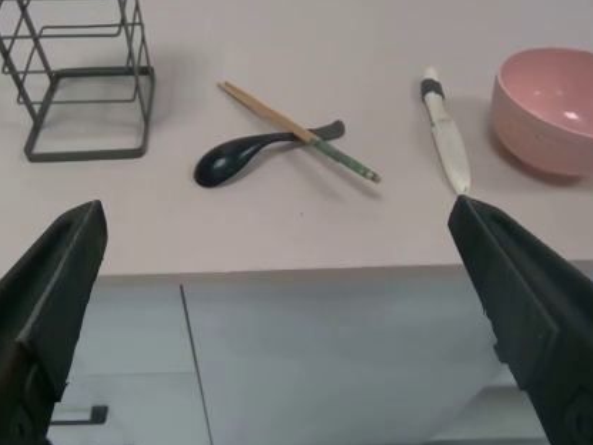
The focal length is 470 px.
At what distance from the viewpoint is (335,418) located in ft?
2.42

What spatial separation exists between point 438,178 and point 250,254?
0.21 meters

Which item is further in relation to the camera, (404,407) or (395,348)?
(404,407)

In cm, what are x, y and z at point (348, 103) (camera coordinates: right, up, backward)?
(5.8, 13.6, -54.6)

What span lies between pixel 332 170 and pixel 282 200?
6.6 centimetres

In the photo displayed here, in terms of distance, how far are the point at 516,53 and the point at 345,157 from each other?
0.719ft

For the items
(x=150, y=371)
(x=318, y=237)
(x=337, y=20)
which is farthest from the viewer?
(x=337, y=20)

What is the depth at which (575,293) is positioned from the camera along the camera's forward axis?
9.4 centimetres

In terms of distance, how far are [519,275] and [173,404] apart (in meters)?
0.61

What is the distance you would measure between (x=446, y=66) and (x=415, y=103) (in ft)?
0.36

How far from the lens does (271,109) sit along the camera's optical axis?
0.49m

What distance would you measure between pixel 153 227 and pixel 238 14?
432 millimetres

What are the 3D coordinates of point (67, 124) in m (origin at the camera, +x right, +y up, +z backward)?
(-0.239, 0.102, -0.466)

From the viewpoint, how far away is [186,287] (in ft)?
1.28

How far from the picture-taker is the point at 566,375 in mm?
87

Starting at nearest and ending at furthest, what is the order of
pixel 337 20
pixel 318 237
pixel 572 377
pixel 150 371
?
pixel 572 377 → pixel 318 237 → pixel 150 371 → pixel 337 20

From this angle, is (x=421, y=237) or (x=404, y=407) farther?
(x=404, y=407)

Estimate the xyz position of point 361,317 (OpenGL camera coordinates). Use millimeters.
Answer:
(63, -95, -471)

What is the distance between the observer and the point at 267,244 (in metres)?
0.39

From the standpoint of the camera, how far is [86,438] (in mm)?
711

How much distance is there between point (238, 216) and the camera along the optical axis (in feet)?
1.32

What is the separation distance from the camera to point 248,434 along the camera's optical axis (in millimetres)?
761

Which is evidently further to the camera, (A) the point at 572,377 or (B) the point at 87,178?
(B) the point at 87,178
